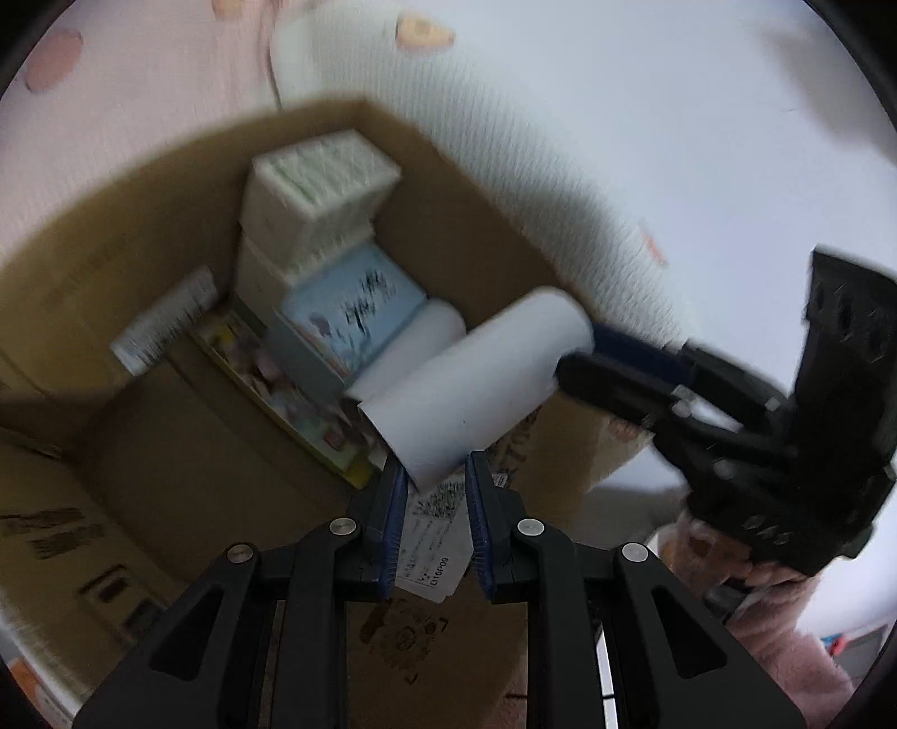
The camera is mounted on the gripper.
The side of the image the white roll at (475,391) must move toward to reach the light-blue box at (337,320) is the left.
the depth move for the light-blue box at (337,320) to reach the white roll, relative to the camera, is closer
